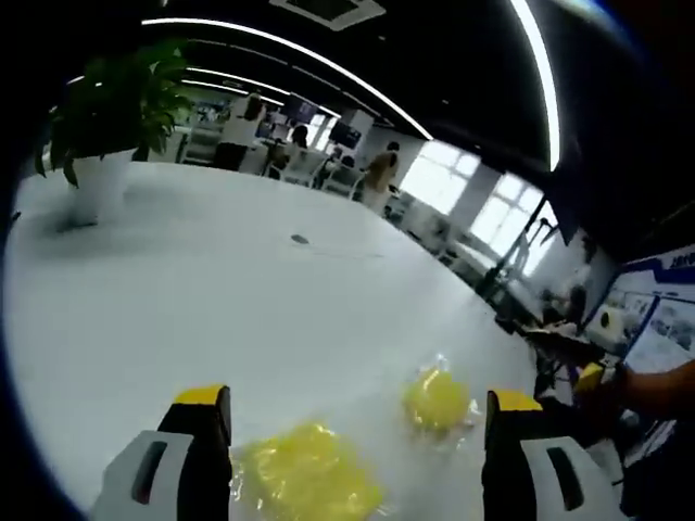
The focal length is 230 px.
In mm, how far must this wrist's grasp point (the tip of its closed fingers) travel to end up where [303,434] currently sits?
73

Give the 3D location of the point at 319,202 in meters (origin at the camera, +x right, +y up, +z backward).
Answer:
(-0.154, 0.310, -0.854)

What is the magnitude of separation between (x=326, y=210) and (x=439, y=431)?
758 mm

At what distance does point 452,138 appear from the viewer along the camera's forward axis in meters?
3.951

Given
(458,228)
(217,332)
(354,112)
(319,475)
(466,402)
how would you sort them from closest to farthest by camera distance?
(319,475) → (217,332) → (466,402) → (458,228) → (354,112)

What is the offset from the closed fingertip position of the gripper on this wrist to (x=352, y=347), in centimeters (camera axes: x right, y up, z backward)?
(-0.6, -3.5, -16.4)

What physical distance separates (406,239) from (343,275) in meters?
0.642

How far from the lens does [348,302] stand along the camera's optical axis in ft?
1.219

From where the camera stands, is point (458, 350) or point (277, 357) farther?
point (458, 350)

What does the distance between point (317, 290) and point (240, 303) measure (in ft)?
0.437

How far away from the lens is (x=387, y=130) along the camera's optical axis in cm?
509.9

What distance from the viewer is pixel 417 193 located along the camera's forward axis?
472.3 centimetres

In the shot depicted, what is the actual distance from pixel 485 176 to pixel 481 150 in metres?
0.567

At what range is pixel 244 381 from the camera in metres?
0.178

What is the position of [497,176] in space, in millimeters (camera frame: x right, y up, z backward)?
(2776, 2108, -3638)

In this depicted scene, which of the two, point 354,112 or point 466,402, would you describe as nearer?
point 466,402

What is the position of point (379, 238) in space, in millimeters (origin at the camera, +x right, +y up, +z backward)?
(72, 152, -796)

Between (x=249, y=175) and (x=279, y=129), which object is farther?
(x=279, y=129)

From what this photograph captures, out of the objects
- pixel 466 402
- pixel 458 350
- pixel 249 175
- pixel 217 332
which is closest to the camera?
pixel 217 332

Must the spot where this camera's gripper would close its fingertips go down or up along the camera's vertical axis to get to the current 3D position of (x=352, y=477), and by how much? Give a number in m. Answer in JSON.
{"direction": "down", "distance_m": 0.092}

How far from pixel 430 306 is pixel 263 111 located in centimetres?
256.0

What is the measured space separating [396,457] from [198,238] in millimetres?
412

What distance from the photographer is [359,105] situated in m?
4.514

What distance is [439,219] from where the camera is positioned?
442.6 centimetres

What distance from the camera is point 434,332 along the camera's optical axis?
1.382 feet

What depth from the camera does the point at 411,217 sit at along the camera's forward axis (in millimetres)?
4520

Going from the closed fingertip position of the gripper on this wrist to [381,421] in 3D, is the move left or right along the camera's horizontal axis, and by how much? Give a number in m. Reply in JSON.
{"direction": "right", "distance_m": 0.026}
